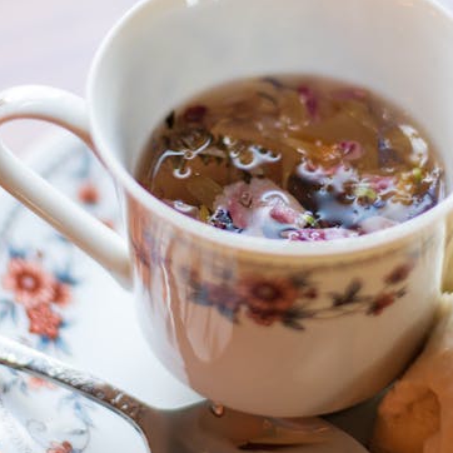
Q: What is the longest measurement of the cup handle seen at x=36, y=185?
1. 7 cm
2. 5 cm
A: 2. 5 cm
